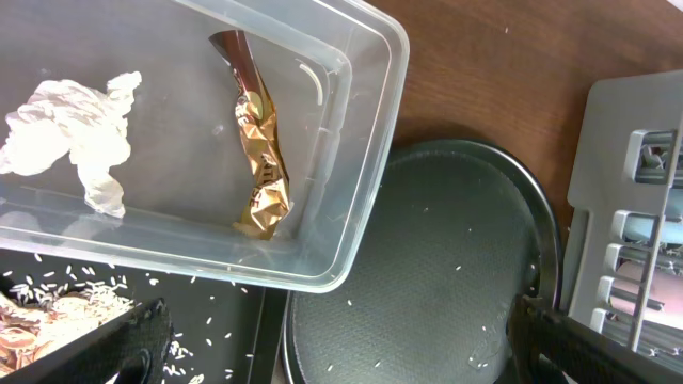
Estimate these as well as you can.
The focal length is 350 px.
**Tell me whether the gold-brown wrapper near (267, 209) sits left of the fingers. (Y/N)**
Y

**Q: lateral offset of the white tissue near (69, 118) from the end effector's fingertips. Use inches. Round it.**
left: 7 in

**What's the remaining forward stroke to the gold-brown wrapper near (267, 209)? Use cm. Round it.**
around 17 cm

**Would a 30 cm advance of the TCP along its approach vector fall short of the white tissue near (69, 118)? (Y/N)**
N

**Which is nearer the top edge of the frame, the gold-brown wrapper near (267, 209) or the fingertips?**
the gold-brown wrapper near (267, 209)

